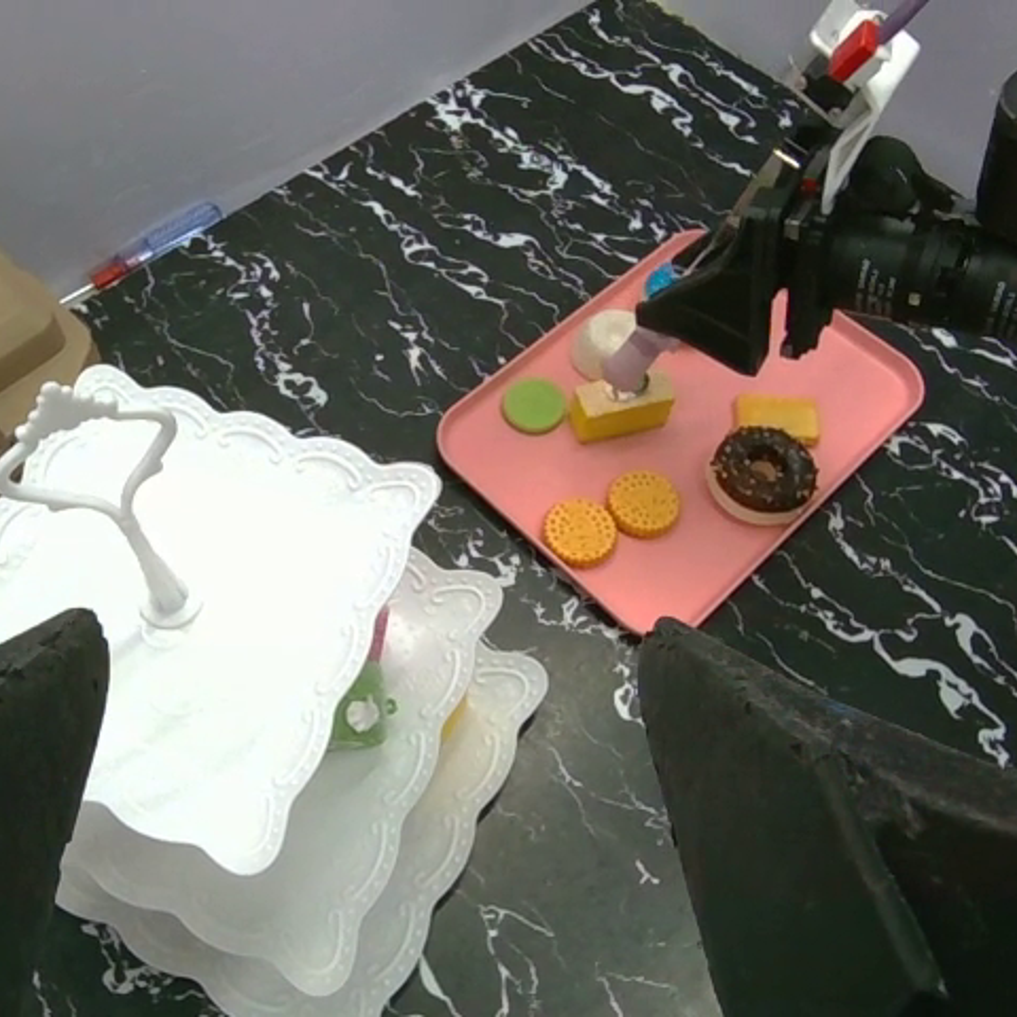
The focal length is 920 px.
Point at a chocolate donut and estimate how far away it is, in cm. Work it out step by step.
Position in the image: (765, 471)
Endpoints: (710, 474), (816, 474)
Size in pixels = 816 - 710 = 106 px
True size: about 6.8 cm
Depth = focal length * true size / size in pixels = 920 * 6.8 / 106 = 59.0 cm
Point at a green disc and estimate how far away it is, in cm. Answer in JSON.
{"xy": [534, 403], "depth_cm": 64.8}
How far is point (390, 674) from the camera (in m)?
0.422
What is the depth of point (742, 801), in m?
0.106
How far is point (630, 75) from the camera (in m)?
0.830
